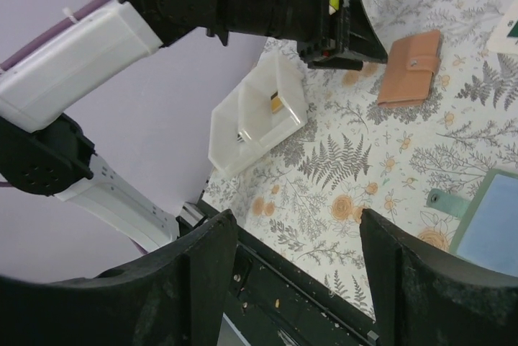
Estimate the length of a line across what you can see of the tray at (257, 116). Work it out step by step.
Physical size: about 27.4 cm
Opposite edges: (215, 166), (300, 70)
Size in pixels = sqrt((300 - 215)^2 + (166 - 70)^2) = 128 px
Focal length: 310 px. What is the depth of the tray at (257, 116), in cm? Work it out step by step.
Distance = focal length * physical size / size in pixels = 310 * 27.4 / 128 = 66.4 cm
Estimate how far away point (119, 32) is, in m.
0.31
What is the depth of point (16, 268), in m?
0.69
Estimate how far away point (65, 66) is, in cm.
31.0
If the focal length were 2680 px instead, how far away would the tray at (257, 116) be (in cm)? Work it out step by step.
Distance = focal length * physical size / size in pixels = 2680 * 27.4 / 128 = 573.7 cm
